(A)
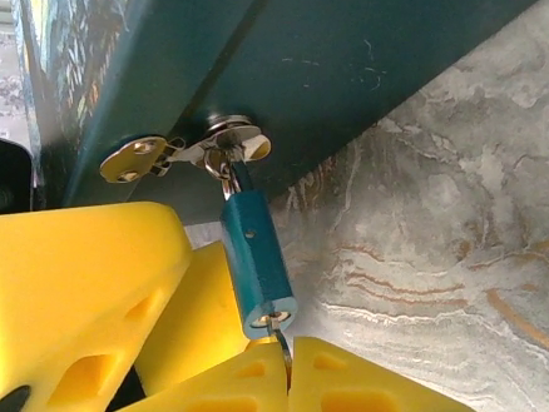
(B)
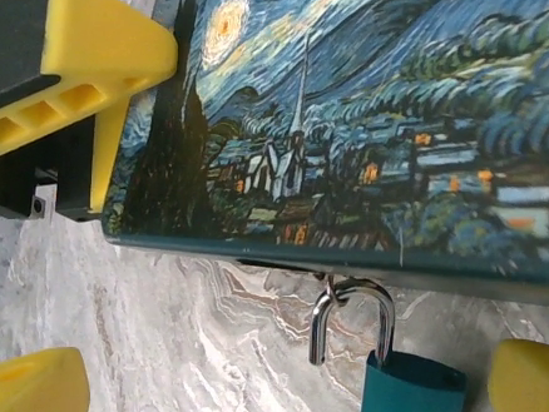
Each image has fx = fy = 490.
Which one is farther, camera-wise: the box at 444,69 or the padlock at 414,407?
The padlock
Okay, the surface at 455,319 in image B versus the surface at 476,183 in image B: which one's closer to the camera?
The surface at 476,183 in image B
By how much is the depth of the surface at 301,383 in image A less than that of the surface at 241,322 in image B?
5.6 inches
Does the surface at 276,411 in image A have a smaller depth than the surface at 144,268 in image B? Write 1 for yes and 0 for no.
1
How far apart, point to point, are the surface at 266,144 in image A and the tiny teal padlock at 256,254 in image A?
1.2 inches
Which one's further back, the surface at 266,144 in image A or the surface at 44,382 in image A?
The surface at 266,144 in image A
